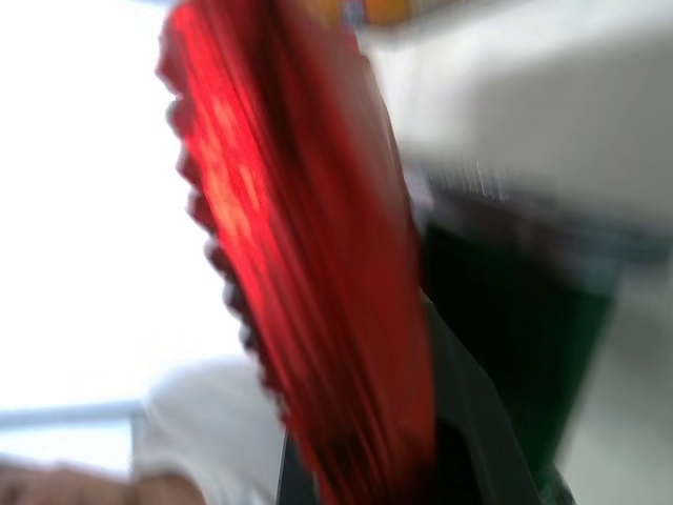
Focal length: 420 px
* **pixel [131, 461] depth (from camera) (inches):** 25
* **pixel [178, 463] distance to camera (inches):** 23
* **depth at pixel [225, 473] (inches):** 23
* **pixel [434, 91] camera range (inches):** 12
